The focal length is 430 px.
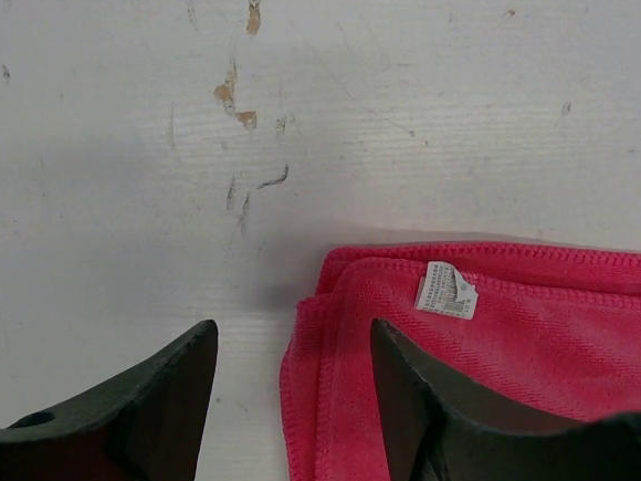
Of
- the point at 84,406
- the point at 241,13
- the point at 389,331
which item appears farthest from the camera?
the point at 241,13

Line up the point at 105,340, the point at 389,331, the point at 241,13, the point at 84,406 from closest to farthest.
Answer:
the point at 84,406 → the point at 389,331 → the point at 241,13 → the point at 105,340

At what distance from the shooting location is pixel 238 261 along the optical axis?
0.19 m

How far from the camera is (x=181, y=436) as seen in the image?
4.09 inches

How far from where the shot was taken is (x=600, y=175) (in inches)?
7.36

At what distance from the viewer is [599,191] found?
18.8cm

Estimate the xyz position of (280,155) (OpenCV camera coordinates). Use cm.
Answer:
(-1.7, -3.6, 18.6)

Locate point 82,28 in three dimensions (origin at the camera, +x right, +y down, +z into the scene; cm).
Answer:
(-9.8, -8.7, 17.8)

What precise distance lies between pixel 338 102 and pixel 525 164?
0.09 metres

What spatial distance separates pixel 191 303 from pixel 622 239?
0.20 meters

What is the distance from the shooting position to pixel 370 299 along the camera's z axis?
179mm

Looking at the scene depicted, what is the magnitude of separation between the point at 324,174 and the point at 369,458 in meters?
0.13

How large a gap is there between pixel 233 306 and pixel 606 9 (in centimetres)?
20.0

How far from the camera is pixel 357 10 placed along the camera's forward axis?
0.18 meters

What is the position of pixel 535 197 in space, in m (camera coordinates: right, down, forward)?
(0.094, -0.019, 0.189)

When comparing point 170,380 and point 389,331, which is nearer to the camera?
point 170,380

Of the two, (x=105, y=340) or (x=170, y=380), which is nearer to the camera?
(x=170, y=380)

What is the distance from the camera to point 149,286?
196 mm

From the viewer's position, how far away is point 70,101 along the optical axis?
183mm

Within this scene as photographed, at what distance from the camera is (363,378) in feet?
0.63

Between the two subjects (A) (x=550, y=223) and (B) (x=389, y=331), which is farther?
(A) (x=550, y=223)

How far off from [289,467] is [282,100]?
0.541ft

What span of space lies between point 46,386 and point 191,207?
0.12 m
